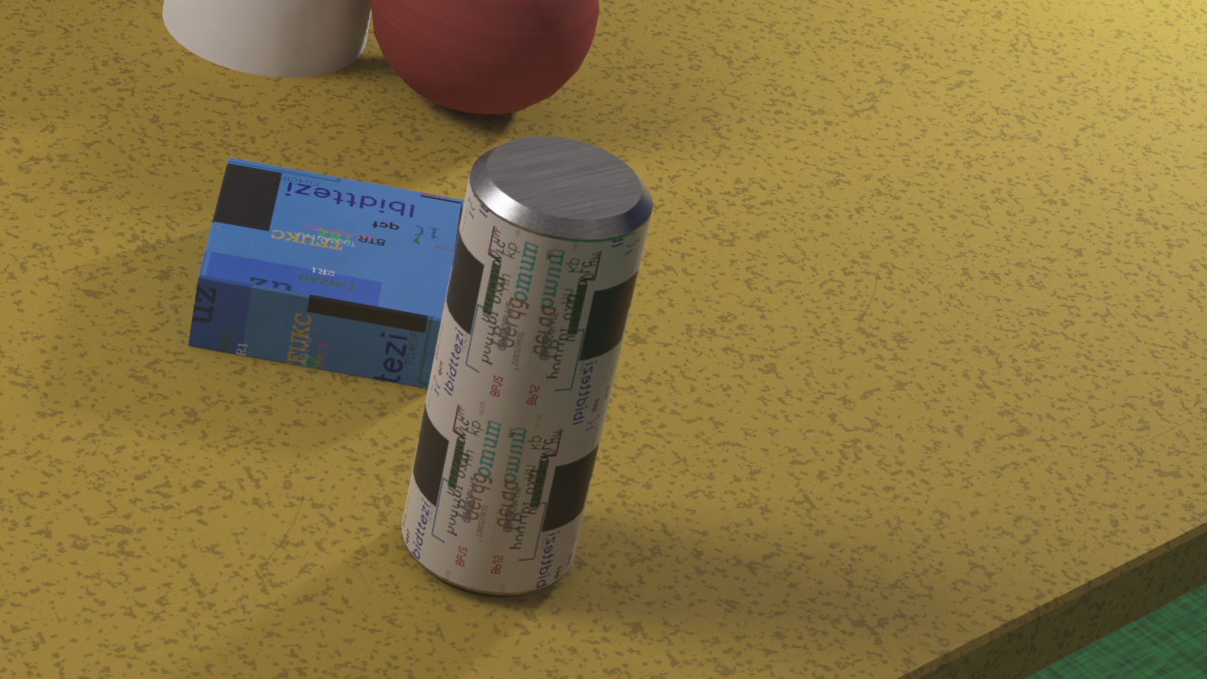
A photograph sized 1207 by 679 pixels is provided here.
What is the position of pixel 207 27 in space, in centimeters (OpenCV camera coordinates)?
(-14.3, -11.3, 134.6)

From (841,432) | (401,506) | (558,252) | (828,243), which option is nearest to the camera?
(558,252)

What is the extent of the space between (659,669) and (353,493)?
115 millimetres

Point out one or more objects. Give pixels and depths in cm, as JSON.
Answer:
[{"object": "box", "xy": [326, 273], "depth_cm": 119.6}]

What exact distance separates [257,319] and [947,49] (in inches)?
15.31

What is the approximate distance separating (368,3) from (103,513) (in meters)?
0.313

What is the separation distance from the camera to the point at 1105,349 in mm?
1300

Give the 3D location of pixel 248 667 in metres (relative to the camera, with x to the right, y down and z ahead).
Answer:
(-0.101, 0.094, 1.065)

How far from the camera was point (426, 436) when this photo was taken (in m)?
1.099

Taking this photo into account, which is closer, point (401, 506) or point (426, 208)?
point (401, 506)

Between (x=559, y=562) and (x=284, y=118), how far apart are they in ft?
0.909

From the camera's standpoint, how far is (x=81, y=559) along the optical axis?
1.092 meters

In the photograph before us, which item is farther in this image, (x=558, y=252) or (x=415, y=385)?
(x=415, y=385)

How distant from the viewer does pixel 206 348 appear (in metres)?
1.195

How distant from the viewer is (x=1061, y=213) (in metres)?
1.376

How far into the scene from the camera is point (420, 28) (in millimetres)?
1314

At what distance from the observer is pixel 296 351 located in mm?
1194

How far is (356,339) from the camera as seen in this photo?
119.1 cm
